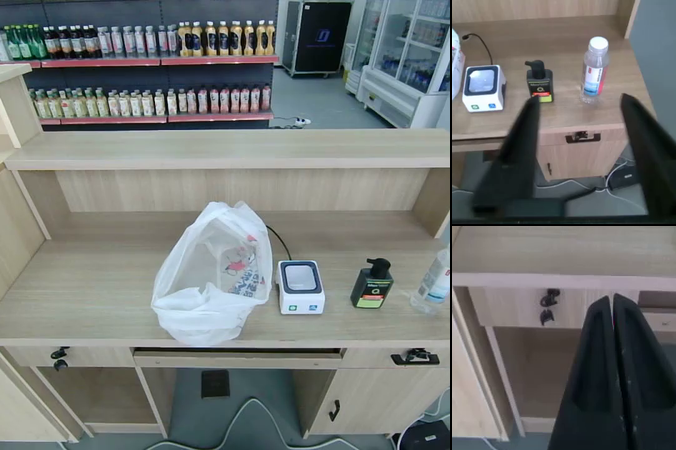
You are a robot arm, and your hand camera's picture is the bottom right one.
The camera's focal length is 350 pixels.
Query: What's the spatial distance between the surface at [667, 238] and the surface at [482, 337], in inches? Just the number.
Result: 15.7
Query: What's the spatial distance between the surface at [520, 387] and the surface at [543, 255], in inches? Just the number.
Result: 18.8
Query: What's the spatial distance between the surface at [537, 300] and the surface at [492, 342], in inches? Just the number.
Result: 6.8
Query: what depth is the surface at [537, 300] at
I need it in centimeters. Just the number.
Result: 57.6
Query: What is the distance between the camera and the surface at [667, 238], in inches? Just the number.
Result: 22.8
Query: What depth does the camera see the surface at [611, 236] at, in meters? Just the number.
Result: 0.582
